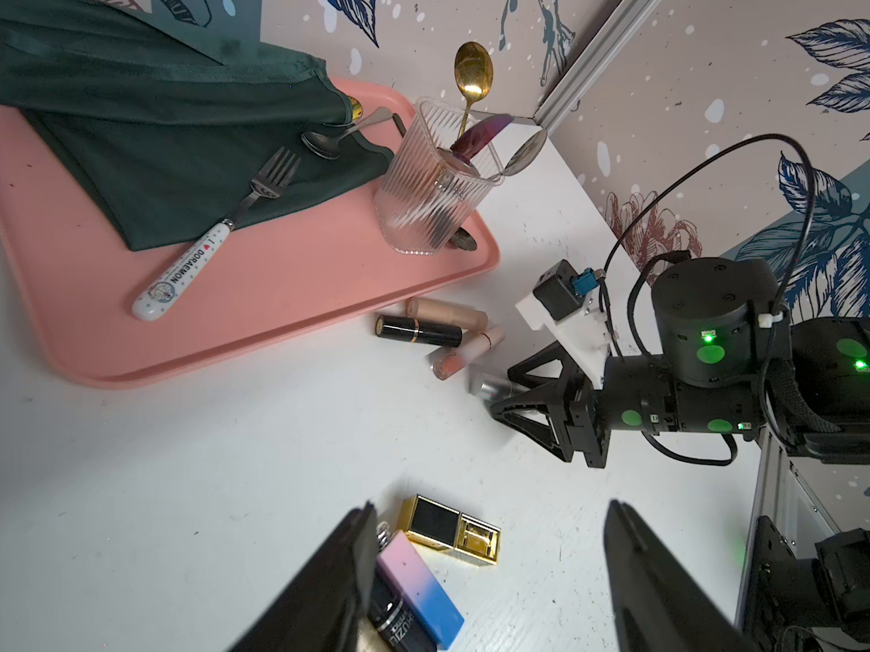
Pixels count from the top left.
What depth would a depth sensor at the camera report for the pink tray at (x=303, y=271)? 31.5 cm
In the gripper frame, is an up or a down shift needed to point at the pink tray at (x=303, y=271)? down
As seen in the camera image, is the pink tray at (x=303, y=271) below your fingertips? nope
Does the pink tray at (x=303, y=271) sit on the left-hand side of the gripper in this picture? yep
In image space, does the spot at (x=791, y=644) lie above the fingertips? nope
